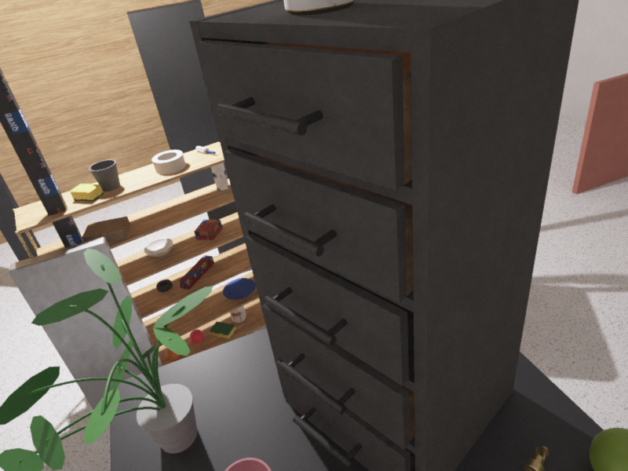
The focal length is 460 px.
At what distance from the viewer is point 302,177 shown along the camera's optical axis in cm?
44.9

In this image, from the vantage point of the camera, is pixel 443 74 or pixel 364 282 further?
pixel 364 282

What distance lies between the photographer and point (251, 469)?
24.30 inches

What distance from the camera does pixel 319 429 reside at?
728 mm

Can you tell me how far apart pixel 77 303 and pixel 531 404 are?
0.70 meters

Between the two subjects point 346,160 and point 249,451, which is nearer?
point 346,160

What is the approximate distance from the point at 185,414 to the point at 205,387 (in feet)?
0.46

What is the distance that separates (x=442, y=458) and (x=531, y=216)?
0.33 metres

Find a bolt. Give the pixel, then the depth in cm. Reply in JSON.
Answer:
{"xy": [537, 460], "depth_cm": 64.3}

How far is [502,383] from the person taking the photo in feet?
2.29

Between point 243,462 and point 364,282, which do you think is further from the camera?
point 243,462

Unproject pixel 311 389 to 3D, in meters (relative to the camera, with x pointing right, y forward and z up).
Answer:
(-0.003, 0.586, -0.196)

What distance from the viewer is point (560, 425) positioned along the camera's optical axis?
0.70m

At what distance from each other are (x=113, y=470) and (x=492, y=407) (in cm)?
60.3

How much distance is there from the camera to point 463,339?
0.52 meters

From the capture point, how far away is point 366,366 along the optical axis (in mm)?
545

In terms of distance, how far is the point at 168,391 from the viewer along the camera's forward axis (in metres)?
0.75

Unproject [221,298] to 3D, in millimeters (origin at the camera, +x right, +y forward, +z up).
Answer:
(-435, 2171, -298)
